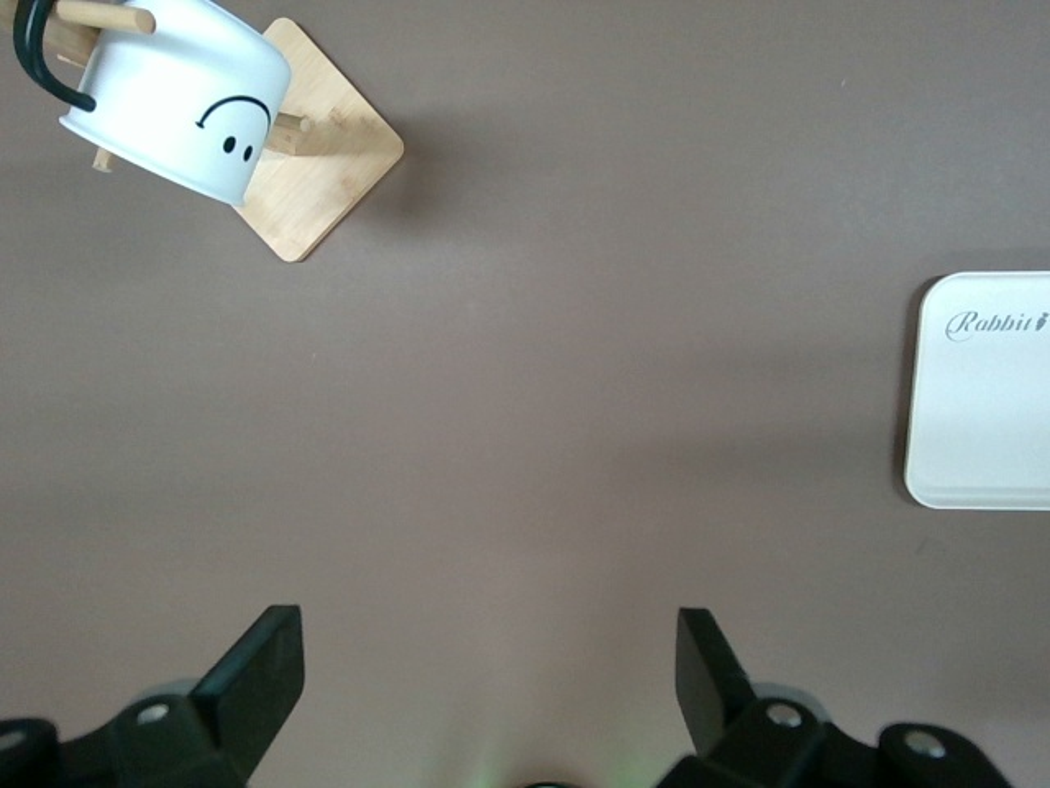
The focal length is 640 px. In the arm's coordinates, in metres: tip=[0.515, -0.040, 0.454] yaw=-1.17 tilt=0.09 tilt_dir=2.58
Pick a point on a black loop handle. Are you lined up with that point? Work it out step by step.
Black loop handle: pixel (35, 66)
Spot straight below the gripper: (556, 397)
Error right in the picture ≈ -0.219 m
Error up in the picture ≈ 0.198 m
Picture right, in the arm's axes = (cos(yaw), sin(yaw)) = (cos(-1.17), sin(-1.17)) = (0.390, -0.921)
Picture up, in the arm's axes = (-sin(yaw), cos(yaw)) = (0.921, 0.390)
Move = error right * picture right + error up * picture up = -0.219 * (0.390, -0.921) + 0.198 * (0.921, 0.390) = (0.097, 0.279) m
Target = tip + move = (0.515, -0.040) + (0.097, 0.279) = (0.612, 0.239) m
Distance to move = sqrt(0.097^2 + 0.279^2) = 0.295 m
Lined up (within 0.02 m)? 0.295 >= 0.02, so no
